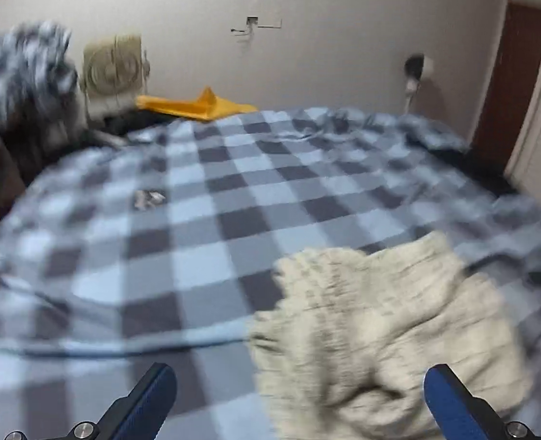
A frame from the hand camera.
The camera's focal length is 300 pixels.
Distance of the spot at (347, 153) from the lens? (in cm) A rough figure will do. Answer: 78 cm
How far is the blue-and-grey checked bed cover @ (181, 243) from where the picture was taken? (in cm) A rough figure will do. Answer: 44 cm
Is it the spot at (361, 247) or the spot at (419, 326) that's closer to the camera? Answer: the spot at (419, 326)
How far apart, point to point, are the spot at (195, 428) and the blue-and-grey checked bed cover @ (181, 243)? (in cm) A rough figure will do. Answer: 28 cm
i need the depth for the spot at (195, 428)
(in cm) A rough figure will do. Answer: 21 cm
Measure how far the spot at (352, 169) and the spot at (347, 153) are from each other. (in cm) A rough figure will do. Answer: 11 cm
